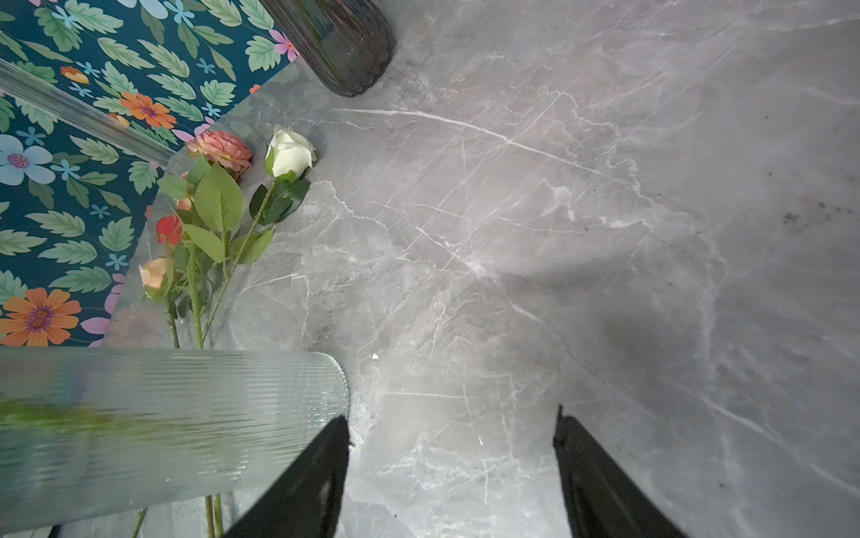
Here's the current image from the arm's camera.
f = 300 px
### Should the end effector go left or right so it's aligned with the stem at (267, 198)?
Left.

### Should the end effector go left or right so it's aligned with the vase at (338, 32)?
Left.

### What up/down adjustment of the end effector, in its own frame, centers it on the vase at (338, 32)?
Up by 5.7 inches.

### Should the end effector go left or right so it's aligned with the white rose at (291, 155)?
Left.

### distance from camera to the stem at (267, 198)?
About 14.1 inches.

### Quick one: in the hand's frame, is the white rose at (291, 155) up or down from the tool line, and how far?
Up by 1.3 inches.

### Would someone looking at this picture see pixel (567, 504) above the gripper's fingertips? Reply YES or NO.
NO.

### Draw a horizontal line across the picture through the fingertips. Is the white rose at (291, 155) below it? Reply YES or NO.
NO.

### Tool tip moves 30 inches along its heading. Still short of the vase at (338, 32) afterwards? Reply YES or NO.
NO.

